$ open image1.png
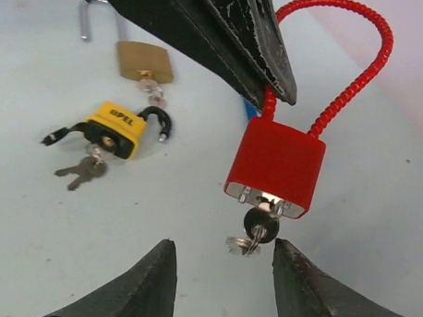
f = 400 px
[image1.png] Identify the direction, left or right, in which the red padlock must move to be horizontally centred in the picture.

left

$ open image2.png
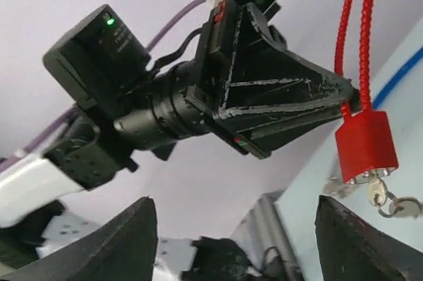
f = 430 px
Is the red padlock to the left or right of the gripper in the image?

right

